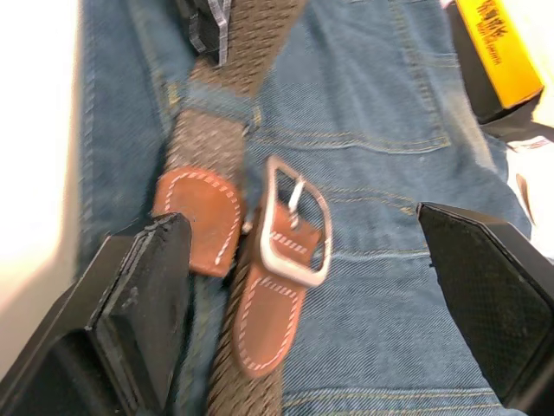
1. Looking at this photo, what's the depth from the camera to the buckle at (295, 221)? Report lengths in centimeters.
13.2 cm
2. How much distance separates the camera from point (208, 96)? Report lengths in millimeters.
147 mm
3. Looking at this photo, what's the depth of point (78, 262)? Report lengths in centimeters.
10.4 cm
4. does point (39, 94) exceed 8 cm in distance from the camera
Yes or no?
yes
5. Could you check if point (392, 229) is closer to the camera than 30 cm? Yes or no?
yes
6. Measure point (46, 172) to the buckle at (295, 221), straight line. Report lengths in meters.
0.087 m
